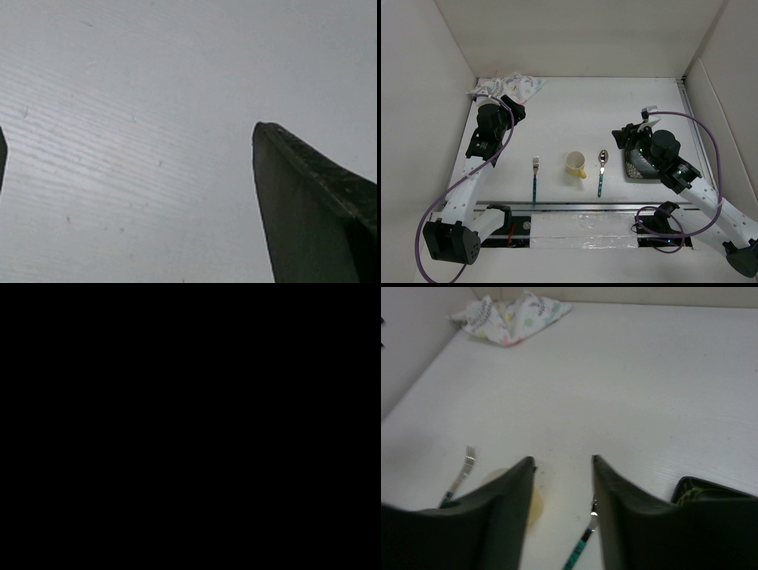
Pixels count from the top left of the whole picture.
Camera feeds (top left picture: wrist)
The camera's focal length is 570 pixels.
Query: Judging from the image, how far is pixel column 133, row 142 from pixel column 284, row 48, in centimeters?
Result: 19.9
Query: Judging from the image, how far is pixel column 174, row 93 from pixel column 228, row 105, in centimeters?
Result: 5.7
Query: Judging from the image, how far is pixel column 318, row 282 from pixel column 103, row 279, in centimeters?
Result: 32.8
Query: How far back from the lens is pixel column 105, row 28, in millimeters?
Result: 434
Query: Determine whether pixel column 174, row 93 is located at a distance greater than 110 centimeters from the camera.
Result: No.
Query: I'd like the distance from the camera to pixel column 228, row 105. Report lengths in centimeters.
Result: 49.8
